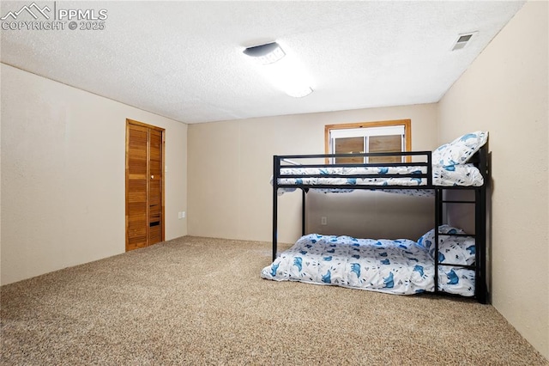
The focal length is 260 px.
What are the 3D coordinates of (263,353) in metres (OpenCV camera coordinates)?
(-0.06, 0.96, 1.44)

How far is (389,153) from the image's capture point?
236cm

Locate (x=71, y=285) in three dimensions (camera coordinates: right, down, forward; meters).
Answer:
(-1.90, 0.96, 2.39)

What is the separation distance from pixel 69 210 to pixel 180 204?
184 centimetres

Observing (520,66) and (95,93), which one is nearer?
(520,66)

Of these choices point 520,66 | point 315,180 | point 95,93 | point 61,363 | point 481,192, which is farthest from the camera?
point 95,93

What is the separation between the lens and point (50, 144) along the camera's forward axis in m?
2.74

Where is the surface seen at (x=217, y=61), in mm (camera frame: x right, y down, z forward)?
(-518, -1102, 2320)

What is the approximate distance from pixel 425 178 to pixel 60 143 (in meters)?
3.77

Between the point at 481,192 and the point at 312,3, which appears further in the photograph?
the point at 481,192

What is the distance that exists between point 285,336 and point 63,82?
11.1 feet

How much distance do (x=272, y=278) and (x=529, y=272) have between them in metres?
1.90

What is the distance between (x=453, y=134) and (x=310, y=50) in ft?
6.31

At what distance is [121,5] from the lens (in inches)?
62.6

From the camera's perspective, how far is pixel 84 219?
3.08 m

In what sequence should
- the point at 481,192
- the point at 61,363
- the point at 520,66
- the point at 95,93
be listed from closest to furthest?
the point at 61,363
the point at 520,66
the point at 481,192
the point at 95,93

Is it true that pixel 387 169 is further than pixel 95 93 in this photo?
No

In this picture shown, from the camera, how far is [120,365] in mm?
1337

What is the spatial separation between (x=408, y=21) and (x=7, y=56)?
3292mm

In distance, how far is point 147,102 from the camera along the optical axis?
11.5 feet

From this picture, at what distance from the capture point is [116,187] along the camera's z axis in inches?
137

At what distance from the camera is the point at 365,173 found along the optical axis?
243 cm

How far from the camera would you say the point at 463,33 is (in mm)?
1876
